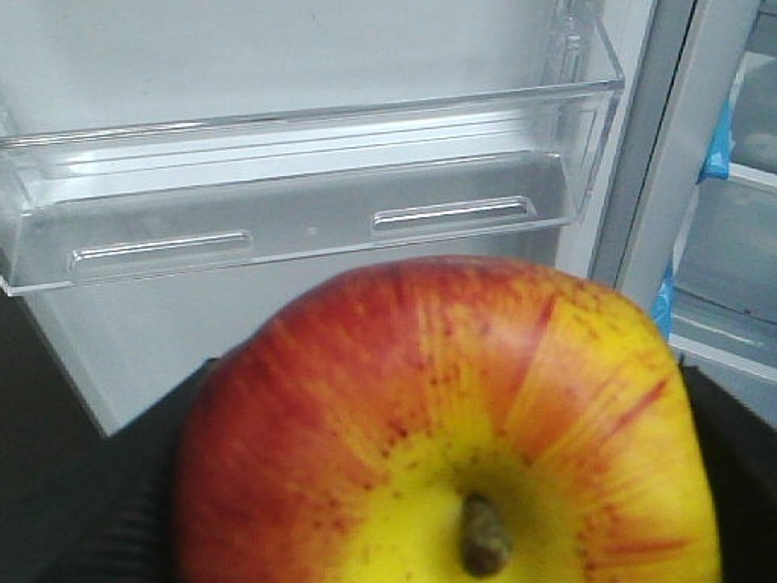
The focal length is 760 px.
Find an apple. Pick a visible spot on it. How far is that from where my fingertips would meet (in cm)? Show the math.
Where the fingertips would meet: at (455, 423), depth: about 12.0 cm
Apple: at (454, 436), depth: about 8.5 cm
Forward = object depth - fingertip depth = 8.5 - 12.0 = -3.5 cm
Right of the fingertips: about 0.0 cm
Down from the fingertips: about -0.7 cm
Total distance = sqrt(forward^2 + right^2 + down^2) = sqrt((-3.5)^2 + 0.0^2 + (-0.7)^2) = 3.6 cm
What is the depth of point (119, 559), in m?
0.075
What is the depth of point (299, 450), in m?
0.083
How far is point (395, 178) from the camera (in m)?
0.396
